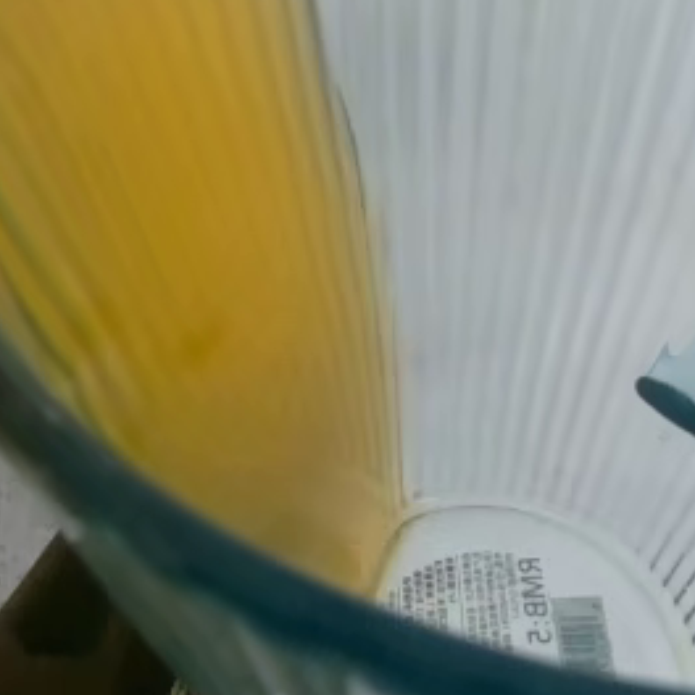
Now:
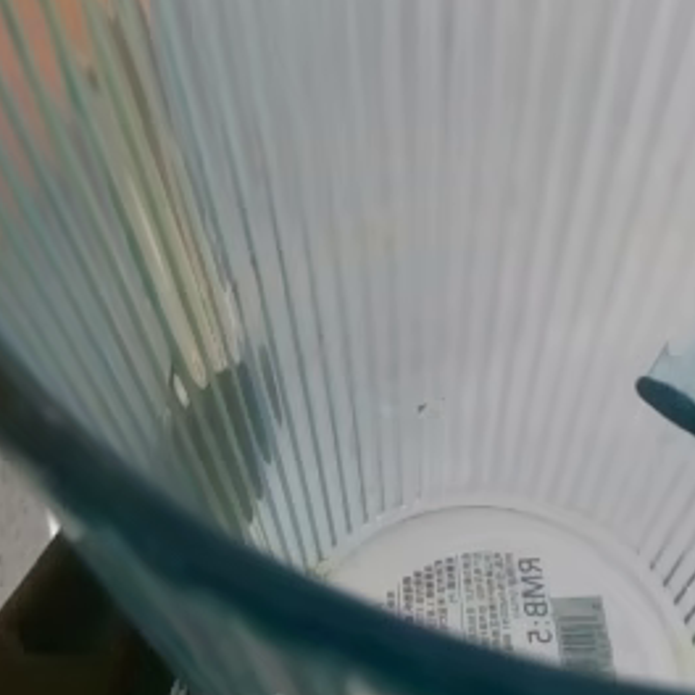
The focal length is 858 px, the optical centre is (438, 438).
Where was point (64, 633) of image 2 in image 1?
on the gripper
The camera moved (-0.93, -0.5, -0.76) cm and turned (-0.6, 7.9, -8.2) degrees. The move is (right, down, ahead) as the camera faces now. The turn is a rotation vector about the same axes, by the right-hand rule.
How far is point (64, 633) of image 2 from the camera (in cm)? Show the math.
Same point in image 1: it moves with the camera, so can't triangulate
Estimated depth ≈ 8.0 cm
